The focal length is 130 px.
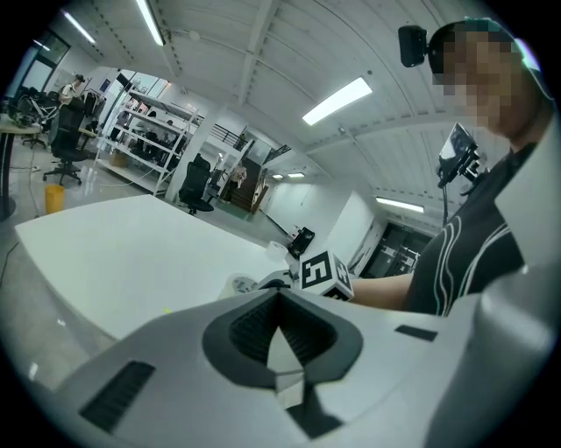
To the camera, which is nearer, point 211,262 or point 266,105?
point 211,262

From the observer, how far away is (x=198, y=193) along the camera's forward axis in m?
2.079

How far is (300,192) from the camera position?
4.683 m

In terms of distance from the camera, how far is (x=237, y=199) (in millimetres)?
5145

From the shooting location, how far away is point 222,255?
0.444 metres

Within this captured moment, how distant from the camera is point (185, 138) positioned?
7.185 ft

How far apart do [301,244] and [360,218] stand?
1.694m

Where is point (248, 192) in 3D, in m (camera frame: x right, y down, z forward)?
(-1.299, -1.322, 5.235)

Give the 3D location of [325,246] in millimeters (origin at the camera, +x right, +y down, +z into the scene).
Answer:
(1063, 519, 2989)

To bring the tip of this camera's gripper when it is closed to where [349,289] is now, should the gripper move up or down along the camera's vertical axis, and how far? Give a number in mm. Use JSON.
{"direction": "down", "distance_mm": 42}

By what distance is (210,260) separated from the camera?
1.249 feet

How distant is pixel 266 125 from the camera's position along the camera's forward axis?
101.63 inches

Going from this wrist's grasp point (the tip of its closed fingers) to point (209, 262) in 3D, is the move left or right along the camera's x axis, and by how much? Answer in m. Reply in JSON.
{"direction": "left", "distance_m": 0.224}

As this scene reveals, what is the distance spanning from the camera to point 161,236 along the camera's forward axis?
0.323 metres

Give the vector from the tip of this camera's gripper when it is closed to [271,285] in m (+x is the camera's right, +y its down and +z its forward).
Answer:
(-0.027, 0.073, 0.147)

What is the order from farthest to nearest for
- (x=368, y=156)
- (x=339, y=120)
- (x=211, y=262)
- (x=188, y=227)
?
(x=368, y=156) → (x=339, y=120) → (x=188, y=227) → (x=211, y=262)

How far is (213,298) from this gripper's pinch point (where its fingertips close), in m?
0.243

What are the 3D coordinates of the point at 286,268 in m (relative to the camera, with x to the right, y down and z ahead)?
(0.028, 0.207, 0.603)

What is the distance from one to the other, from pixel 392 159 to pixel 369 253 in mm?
3082

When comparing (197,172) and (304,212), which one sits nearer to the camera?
(197,172)

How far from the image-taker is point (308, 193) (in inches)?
168.10

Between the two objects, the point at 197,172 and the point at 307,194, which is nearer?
the point at 197,172

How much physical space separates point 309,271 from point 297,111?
280.1 cm

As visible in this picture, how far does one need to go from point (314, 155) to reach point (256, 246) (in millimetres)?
3298

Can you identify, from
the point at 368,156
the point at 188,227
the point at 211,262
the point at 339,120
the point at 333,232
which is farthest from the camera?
the point at 333,232

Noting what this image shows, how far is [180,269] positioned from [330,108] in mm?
1940

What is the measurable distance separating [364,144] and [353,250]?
2.673 m
